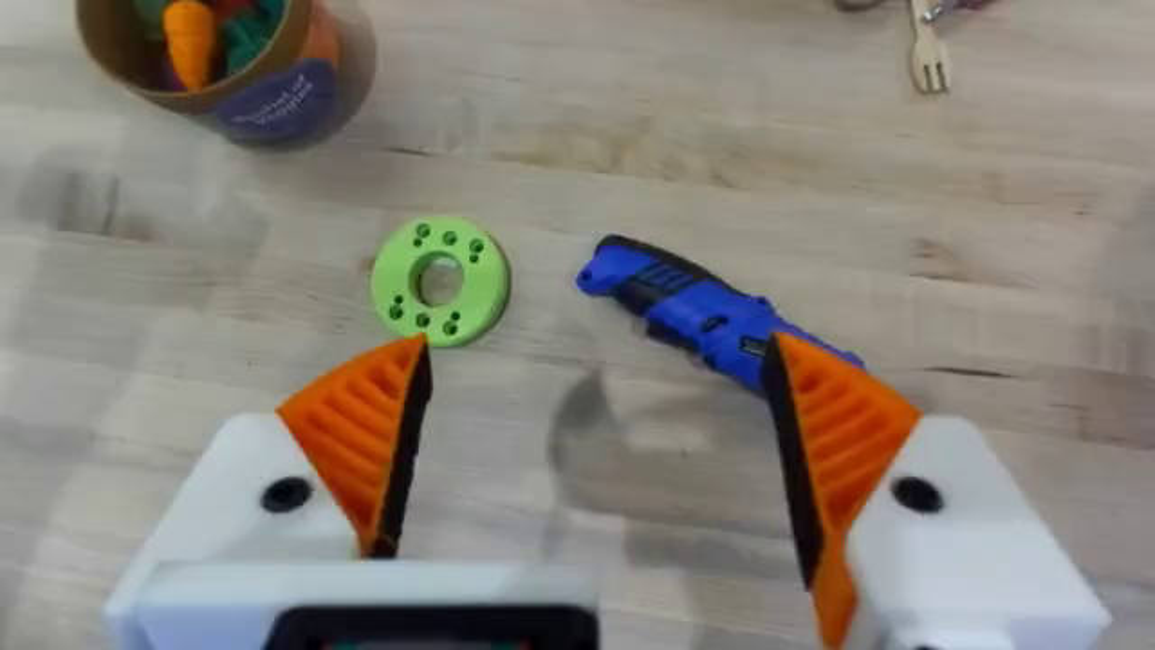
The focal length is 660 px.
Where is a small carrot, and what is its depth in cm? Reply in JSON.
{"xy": [194, 64], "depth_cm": 40.4}
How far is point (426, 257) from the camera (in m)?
0.444
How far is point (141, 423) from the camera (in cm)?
45.8
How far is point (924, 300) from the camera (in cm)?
43.2
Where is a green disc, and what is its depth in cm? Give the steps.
Pixel: (439, 237)
Edges: (377, 257), (505, 302)
Apparent size = sqrt((505 - 377)^2 + (302 - 257)^2) = 136 px
Actual size ≈ 9.1 cm
Distance = focal length * actual size / apparent size = 660 * 9.1 / 136 = 44.2 cm
